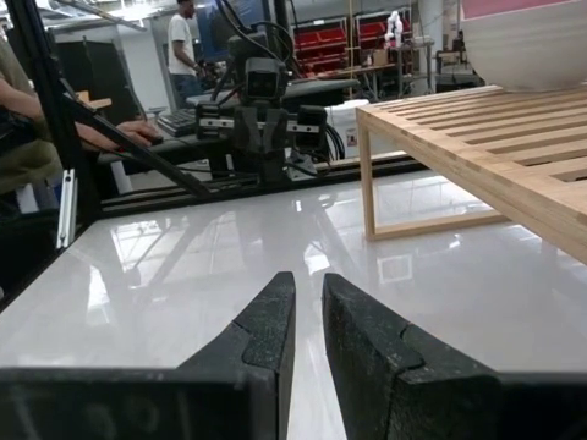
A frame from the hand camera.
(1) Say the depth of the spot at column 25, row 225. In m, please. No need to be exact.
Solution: about 0.74 metres
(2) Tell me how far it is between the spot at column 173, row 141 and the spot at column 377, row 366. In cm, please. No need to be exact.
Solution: about 126 centimetres
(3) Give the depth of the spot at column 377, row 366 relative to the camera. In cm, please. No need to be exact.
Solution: about 6 centimetres
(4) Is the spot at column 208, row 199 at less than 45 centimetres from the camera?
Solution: no
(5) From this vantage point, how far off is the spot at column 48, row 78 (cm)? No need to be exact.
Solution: about 67 centimetres
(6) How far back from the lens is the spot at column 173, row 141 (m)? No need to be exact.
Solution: about 1.23 metres
